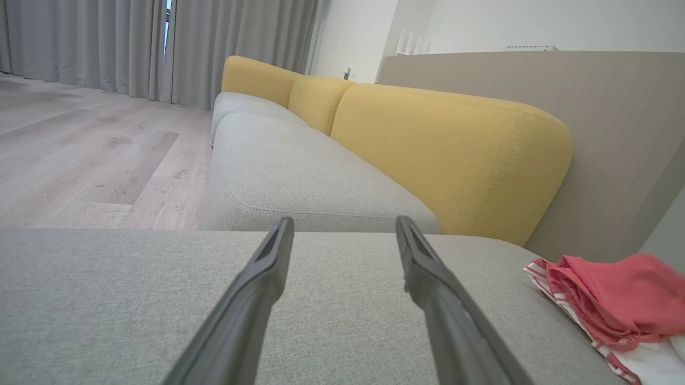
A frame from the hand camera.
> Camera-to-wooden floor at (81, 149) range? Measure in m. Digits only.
1.23
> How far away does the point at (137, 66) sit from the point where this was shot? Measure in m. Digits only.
2.60
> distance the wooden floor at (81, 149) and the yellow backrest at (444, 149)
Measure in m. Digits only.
1.65
